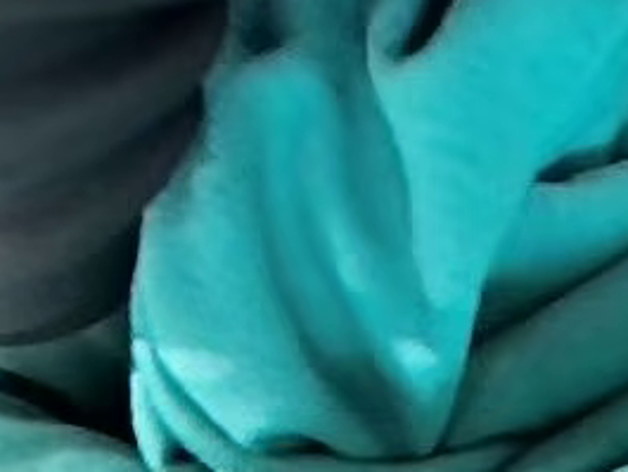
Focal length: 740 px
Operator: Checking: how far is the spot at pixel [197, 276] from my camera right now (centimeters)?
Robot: 7.9
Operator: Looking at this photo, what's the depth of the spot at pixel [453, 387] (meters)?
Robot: 0.072
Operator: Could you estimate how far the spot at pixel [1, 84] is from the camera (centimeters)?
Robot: 8.2
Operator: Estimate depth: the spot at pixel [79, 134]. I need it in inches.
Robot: 3.4
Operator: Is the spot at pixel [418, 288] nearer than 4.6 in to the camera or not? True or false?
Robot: True.
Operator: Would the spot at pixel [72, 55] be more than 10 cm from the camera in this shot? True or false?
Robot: False.
